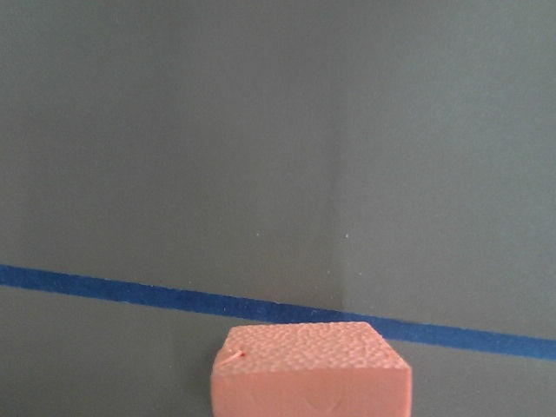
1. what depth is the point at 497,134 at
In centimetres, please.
19.8 cm
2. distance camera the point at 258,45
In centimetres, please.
20.2 cm
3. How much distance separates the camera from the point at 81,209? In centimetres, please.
19.7 cm
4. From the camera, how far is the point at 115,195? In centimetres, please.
19.7 cm
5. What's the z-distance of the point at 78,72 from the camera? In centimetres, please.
20.2 cm
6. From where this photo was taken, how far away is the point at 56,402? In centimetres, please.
19.0 cm
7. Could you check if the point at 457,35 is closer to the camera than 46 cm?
yes
